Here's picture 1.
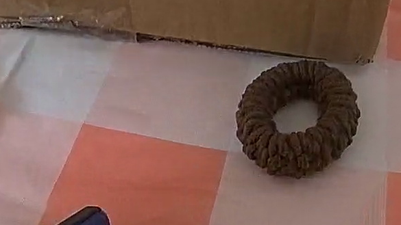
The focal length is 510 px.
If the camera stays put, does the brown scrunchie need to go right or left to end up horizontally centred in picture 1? left
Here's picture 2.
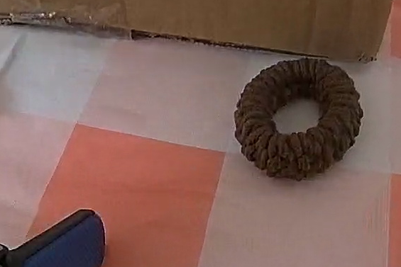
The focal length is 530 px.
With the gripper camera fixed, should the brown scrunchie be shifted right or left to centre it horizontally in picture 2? left
